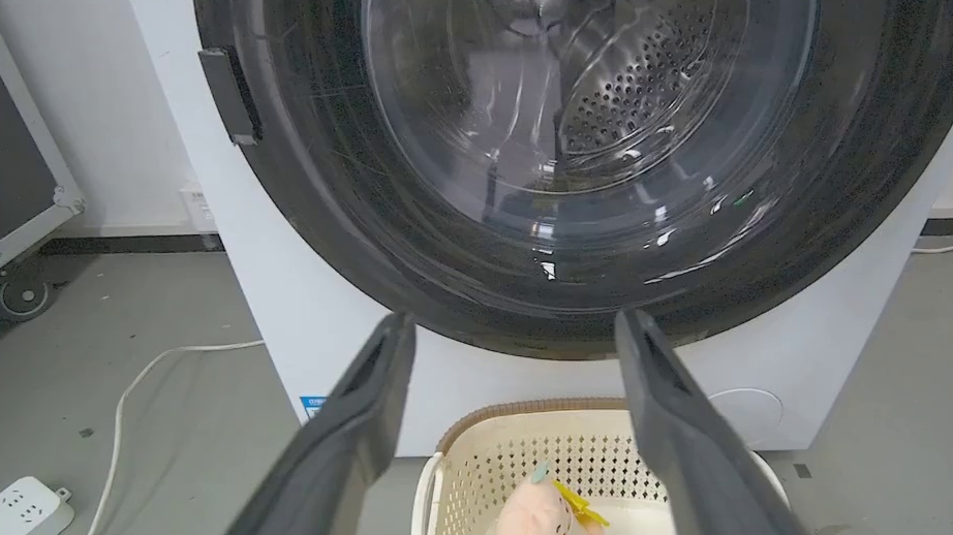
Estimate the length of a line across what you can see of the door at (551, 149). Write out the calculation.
Actual size ≈ 47.9 cm
Endpoints: (241, 149), (945, 149)
Size in the image = 945 - 241 = 704 px
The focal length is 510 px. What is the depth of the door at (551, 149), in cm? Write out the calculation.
Depth = focal length * actual size / size in the image = 510 * 47.9 / 704 = 34.7 cm
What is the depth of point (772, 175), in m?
0.37
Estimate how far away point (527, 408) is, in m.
0.52
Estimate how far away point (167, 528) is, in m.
0.59
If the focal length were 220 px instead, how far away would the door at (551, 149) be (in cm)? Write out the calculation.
Depth = focal length * actual size / size in the image = 220 * 47.9 / 704 = 15.0 cm
